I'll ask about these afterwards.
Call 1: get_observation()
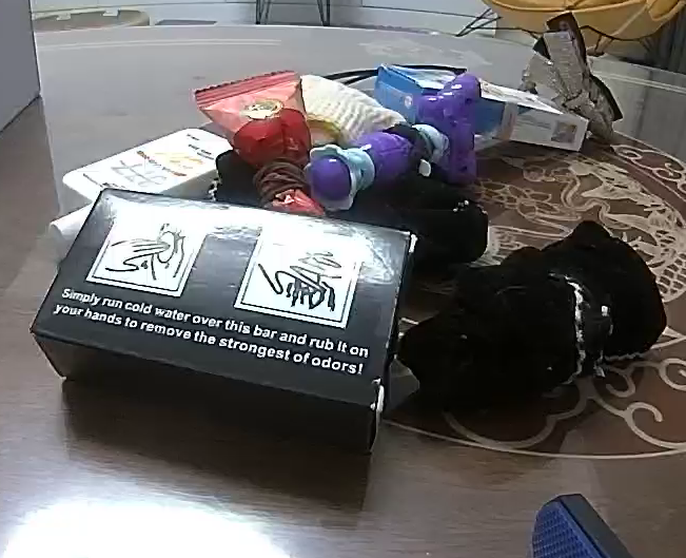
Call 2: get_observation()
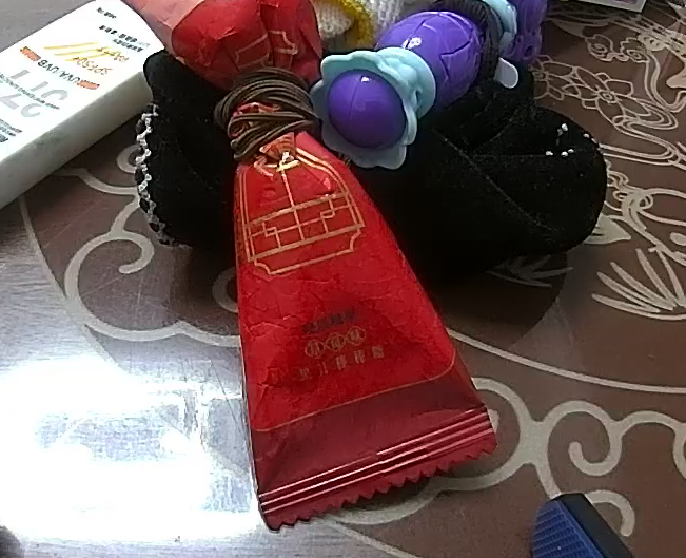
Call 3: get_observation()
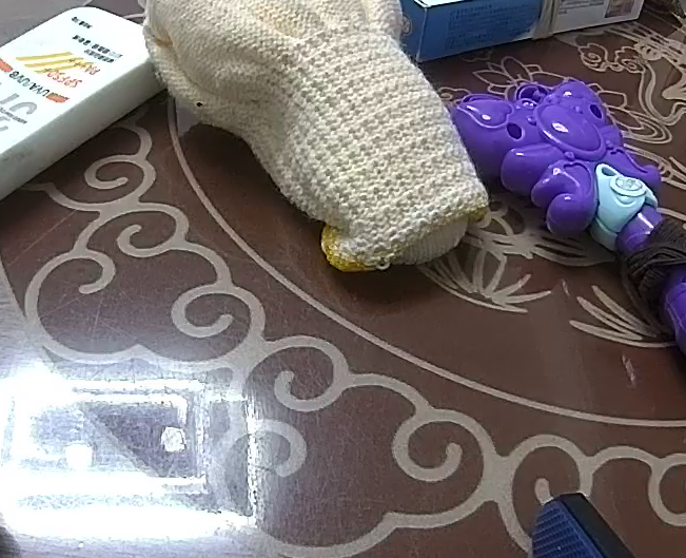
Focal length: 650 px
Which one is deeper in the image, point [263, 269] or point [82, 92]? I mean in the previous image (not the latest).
That would be point [82, 92].
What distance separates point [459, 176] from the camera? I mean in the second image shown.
I'd estimate 143mm.
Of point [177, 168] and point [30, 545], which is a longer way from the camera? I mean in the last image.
Looks like point [177, 168].
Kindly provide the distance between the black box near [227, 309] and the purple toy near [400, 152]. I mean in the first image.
Looks like 115mm.
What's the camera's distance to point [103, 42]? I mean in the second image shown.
About 198mm.
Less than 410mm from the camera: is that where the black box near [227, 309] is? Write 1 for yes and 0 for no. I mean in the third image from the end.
1
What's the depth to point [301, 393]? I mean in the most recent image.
I'd say 145mm.
